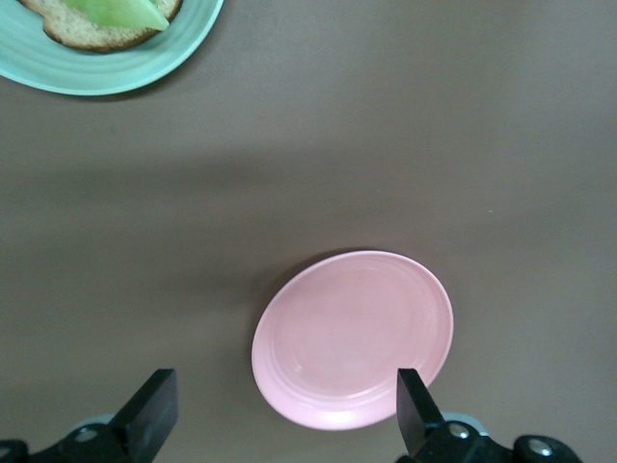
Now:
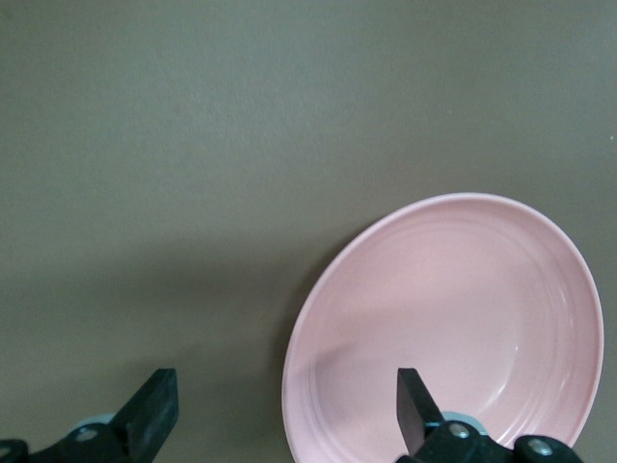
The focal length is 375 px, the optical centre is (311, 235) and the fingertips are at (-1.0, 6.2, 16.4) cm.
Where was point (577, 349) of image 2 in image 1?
[437, 342]
